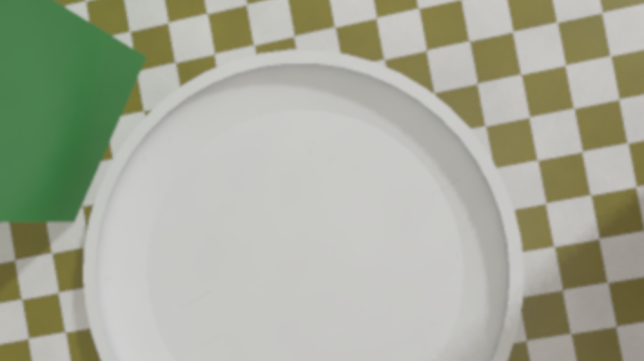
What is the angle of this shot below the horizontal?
79°.
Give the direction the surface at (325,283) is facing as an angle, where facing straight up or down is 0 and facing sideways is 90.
0°.
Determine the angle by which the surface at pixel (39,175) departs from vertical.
0°.
